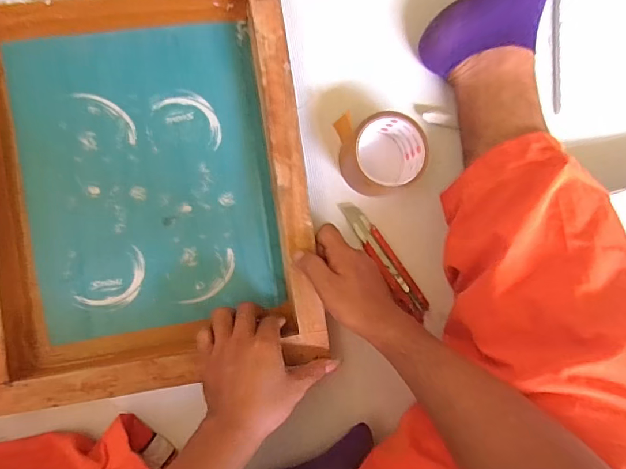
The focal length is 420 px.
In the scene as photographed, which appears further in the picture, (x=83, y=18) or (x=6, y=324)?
(x=83, y=18)

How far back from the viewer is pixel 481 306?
1.490 feet

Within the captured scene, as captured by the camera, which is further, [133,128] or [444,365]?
[133,128]

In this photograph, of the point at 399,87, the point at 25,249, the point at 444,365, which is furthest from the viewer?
the point at 399,87

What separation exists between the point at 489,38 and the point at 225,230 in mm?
378

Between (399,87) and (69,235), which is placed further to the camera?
(399,87)

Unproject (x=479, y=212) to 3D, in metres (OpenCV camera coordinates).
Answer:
(0.175, -0.022, 0.476)

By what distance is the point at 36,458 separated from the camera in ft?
1.395

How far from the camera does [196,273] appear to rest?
0.479 metres

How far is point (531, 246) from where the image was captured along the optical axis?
1.450 feet

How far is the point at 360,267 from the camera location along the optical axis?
453mm

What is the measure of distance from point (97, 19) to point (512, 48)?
1.532ft

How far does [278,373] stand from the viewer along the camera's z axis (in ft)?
1.330

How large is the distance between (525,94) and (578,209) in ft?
0.475

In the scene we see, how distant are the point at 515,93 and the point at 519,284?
22.0cm

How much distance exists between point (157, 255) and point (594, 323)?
0.438 m

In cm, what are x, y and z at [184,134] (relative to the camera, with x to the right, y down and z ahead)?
(-15.3, -11.7, 48.2)

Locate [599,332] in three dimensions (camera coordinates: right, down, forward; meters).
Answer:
(0.246, 0.087, 0.397)

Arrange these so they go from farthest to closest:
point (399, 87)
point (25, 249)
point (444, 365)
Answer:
point (399, 87)
point (25, 249)
point (444, 365)

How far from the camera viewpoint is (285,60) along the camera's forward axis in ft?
1.573

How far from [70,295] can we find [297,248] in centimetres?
26.4

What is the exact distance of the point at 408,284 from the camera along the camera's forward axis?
527 millimetres

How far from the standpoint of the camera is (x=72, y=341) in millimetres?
440
